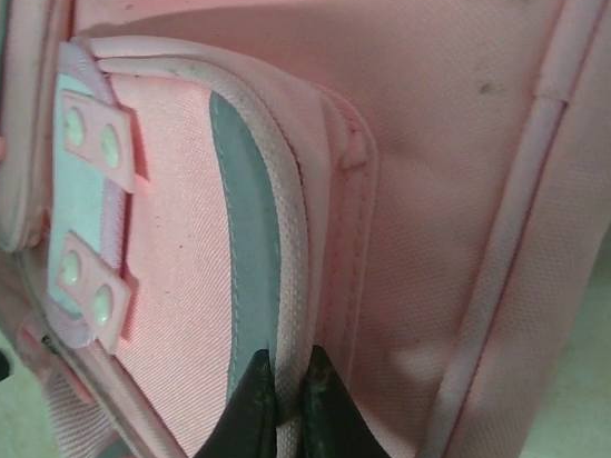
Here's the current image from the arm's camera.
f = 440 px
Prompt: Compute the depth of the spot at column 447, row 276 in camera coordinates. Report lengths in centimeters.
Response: Approximately 15.3 cm

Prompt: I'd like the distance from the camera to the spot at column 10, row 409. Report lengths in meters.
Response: Approximately 0.402 m

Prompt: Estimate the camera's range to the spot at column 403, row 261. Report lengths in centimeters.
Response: Approximately 15.9 cm

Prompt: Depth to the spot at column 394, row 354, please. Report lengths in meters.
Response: Approximately 0.164 m

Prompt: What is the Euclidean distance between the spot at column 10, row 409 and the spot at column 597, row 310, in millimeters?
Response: Approximately 479 mm

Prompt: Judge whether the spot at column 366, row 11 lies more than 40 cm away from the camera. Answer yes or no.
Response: No

